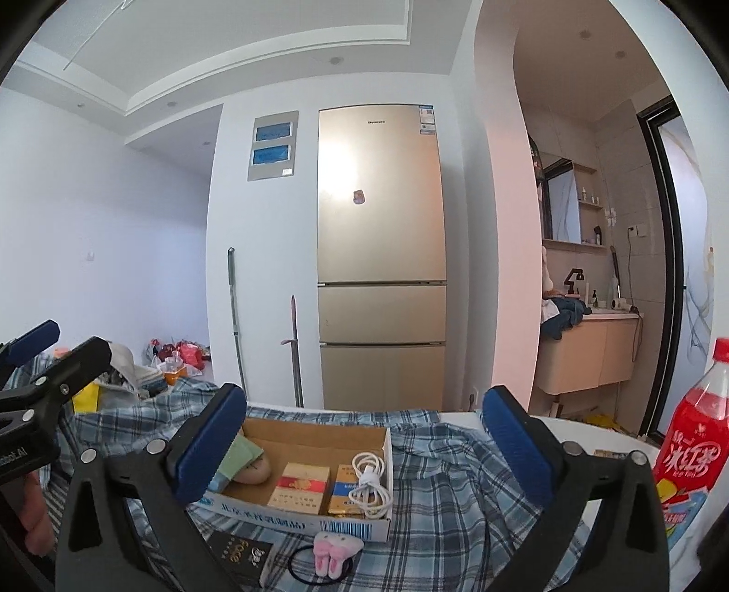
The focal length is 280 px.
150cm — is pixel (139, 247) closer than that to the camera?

no

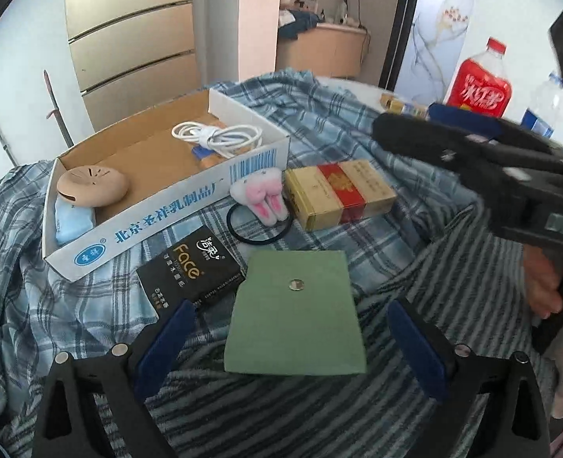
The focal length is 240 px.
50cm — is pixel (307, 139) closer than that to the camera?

yes

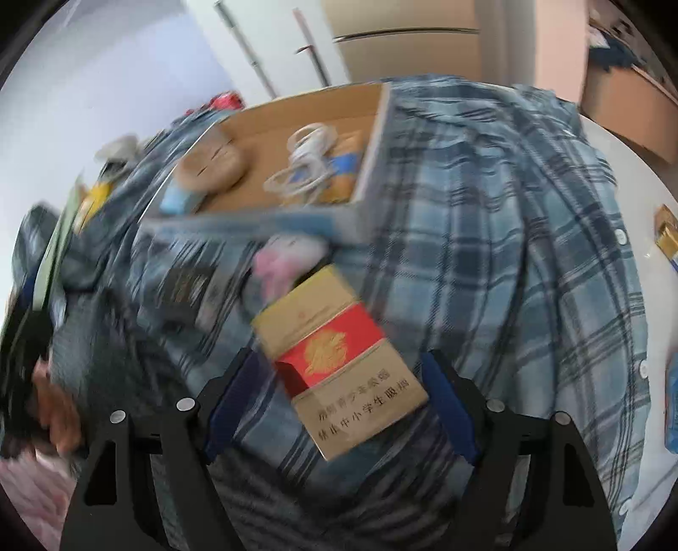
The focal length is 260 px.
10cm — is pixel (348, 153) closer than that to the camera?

no

